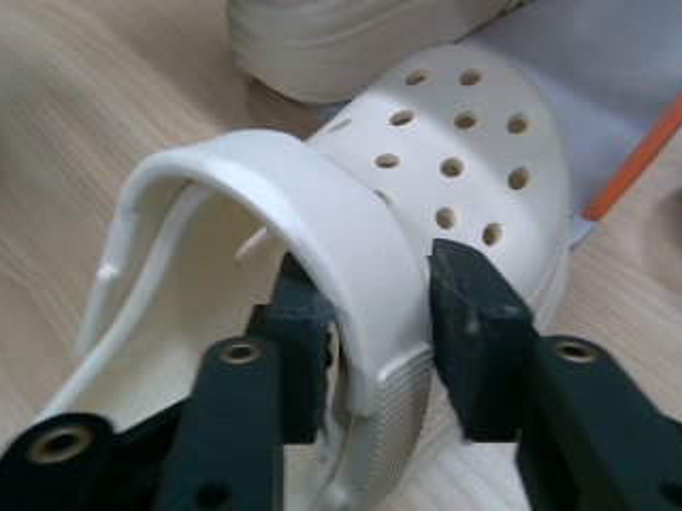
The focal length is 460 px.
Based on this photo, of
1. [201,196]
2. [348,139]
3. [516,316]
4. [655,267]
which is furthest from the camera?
[655,267]

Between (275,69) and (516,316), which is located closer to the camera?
(516,316)

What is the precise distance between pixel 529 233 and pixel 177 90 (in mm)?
226

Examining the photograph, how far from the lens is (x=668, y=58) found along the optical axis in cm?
25.9

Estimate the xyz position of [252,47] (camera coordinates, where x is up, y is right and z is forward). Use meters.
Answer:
(0.100, -0.042, 0.221)

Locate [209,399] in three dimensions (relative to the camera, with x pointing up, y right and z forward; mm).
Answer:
(-19, -17, 61)

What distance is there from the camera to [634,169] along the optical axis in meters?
0.19

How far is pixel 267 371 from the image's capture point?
2.66 inches

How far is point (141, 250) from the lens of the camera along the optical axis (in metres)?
0.13

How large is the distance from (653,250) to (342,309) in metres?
0.19

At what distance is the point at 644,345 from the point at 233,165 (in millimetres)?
177

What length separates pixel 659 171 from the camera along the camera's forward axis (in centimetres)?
22.9

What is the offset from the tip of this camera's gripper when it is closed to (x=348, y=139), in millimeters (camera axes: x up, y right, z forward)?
(45, -7, 33)

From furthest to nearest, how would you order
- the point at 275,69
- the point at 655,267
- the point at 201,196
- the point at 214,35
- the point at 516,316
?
the point at 214,35 → the point at 275,69 → the point at 655,267 → the point at 201,196 → the point at 516,316

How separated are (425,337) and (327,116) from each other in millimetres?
185

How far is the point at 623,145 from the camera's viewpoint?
0.738ft

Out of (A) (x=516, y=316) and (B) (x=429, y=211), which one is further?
(B) (x=429, y=211)

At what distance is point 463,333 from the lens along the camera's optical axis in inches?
3.16

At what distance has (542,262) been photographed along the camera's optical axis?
0.13 metres

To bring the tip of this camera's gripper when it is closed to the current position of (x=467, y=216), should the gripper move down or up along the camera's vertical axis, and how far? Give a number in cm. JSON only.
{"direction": "up", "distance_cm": 2.0}

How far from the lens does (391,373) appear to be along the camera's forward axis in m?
0.09

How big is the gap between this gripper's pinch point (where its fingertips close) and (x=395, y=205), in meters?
0.03

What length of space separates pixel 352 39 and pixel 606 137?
0.440 feet

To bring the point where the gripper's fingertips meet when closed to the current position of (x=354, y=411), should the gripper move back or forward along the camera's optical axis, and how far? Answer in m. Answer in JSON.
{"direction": "back", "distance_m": 0.026}

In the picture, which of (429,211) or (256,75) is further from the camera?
(256,75)

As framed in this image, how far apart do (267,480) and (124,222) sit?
89 mm

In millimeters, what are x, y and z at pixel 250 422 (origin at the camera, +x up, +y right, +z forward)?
(-21, -11, 57)
